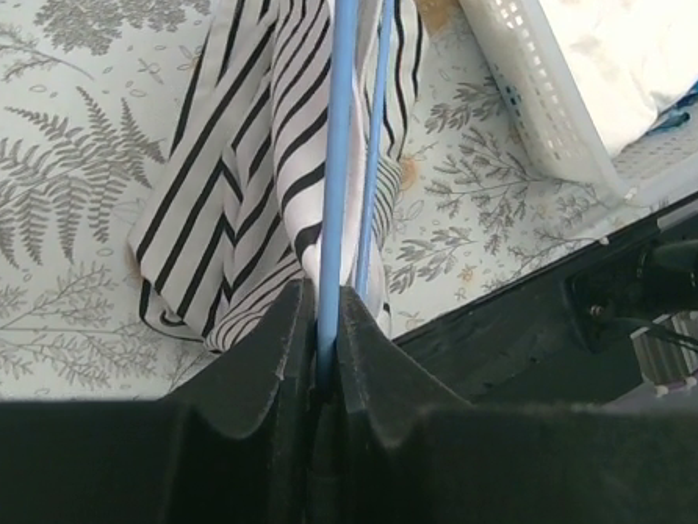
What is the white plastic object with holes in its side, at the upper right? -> A laundry-style basket
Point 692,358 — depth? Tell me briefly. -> Maybe 590 mm.
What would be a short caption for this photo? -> Gripper holding a hanger with striped clothing
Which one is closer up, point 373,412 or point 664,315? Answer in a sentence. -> Point 373,412 is closer to the camera.
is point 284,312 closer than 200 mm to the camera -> yep
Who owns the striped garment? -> Can't tell from the photo
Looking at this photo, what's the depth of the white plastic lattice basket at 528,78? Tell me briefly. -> 458 mm from the camera.
